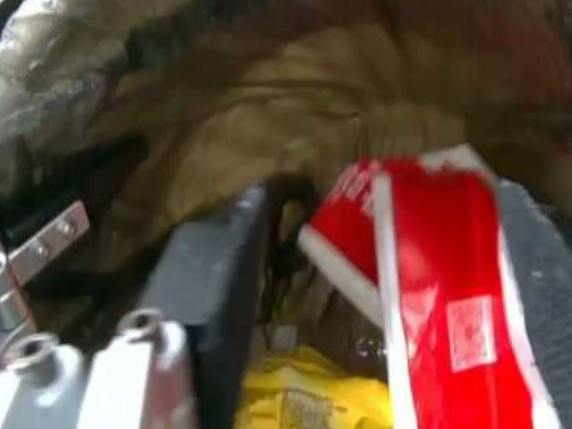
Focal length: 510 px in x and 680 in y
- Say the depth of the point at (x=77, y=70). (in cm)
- 16.9 centimetres
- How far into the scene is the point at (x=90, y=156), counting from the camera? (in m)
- 0.192 metres
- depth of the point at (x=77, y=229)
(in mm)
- 191 millimetres
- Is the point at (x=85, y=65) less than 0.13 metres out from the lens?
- no
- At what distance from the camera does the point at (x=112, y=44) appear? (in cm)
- 17.3 centimetres
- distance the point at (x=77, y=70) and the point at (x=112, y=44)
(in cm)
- 1.3 centimetres
